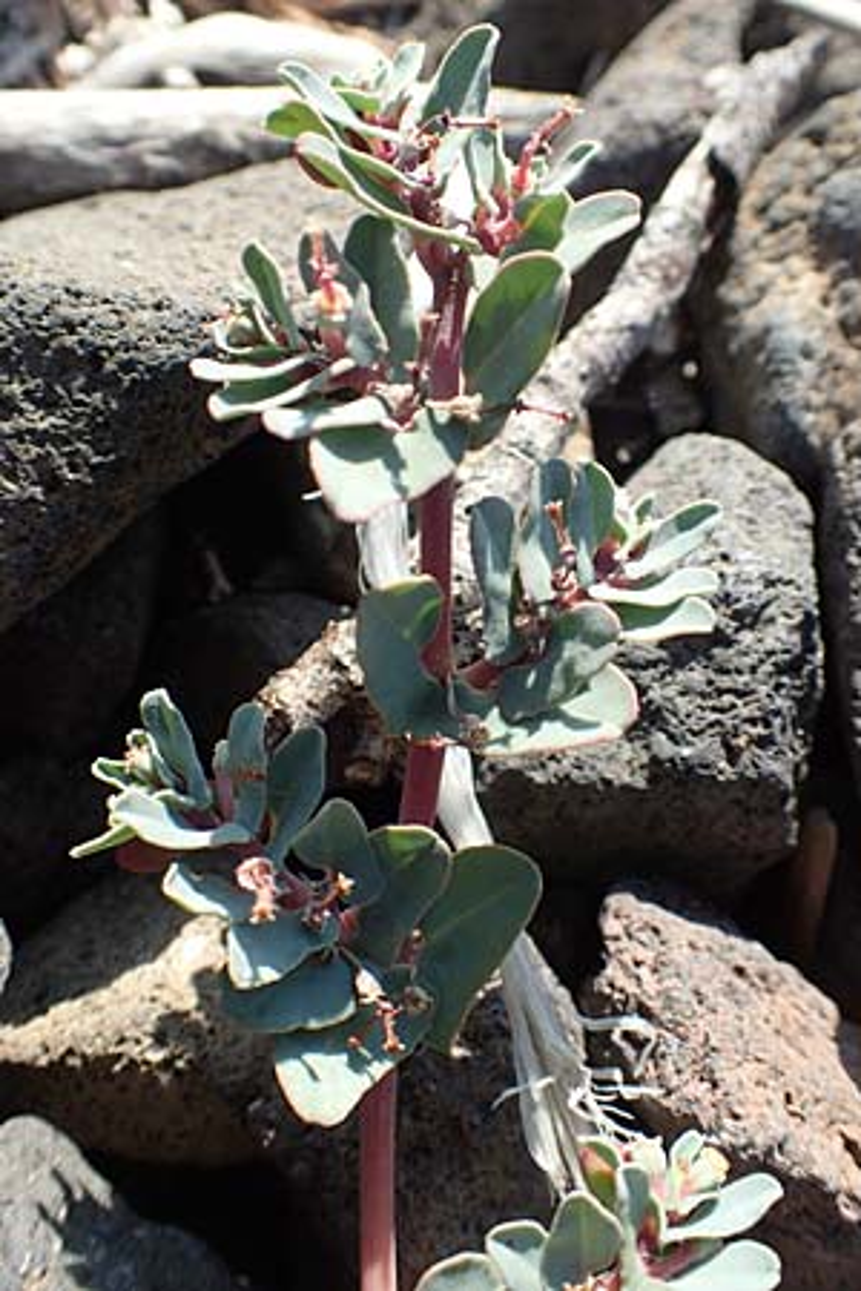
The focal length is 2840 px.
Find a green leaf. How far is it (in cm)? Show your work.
Pixel: (474, 930)
Edges: (429, 1042), (506, 847)
Size in pixels = √((506 − 429)² + (1042 − 847)²) = 210 px
Physical size ≈ 2.2 cm
Depth = focal length × physical size / size in pixels = 2840 × 2.2 / 210 = 29.8 cm
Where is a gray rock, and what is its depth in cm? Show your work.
Pixel: (693, 707)
Edges: (618, 873), (790, 483)
Size in pixels = √((790 − 618)² + (873 − 483)²) = 426 px
Physical size ≈ 5.5 cm
Depth = focal length × physical size / size in pixels = 2840 × 5.5 / 426 = 36.7 cm
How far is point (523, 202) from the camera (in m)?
0.285
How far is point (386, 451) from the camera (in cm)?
27.4
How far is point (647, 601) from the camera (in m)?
0.291
